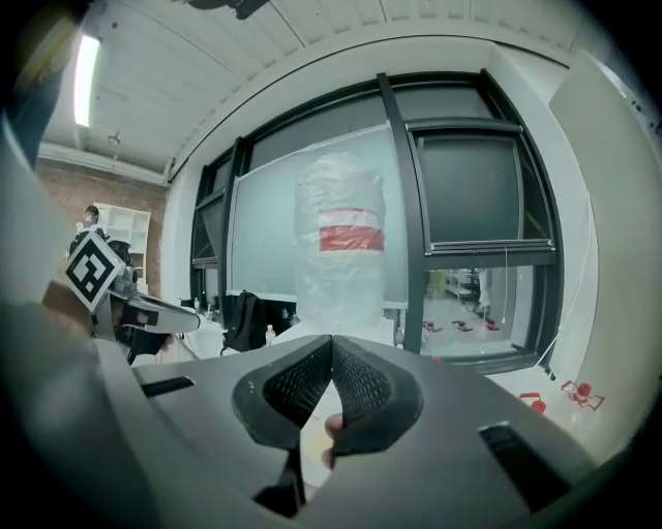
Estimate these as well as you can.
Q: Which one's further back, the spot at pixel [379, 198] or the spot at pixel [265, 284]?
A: the spot at pixel [265, 284]
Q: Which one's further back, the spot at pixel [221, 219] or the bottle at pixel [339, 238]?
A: the spot at pixel [221, 219]
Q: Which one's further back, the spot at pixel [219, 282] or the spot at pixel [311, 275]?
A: the spot at pixel [219, 282]
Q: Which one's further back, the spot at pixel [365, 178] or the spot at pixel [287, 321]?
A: the spot at pixel [287, 321]
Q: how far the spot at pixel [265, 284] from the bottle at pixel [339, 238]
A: about 43.6 inches
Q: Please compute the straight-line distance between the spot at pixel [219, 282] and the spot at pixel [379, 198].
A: about 65.3 inches
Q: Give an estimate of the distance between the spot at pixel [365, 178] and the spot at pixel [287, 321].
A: about 49.5 inches
